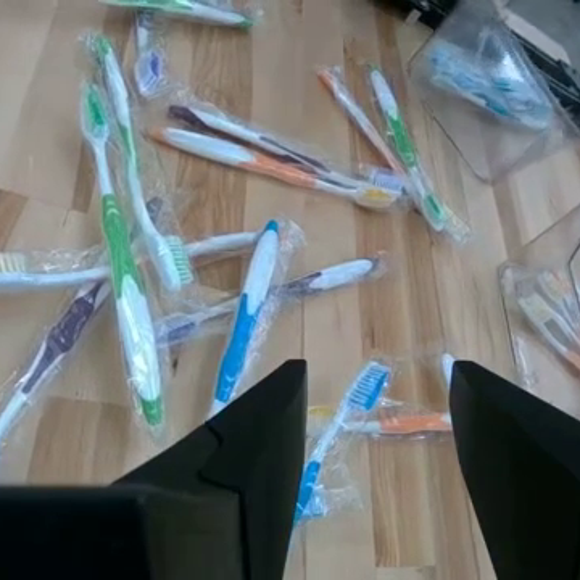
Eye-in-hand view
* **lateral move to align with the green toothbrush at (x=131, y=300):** 4 inches to the left
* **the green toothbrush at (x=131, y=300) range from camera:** 10 inches
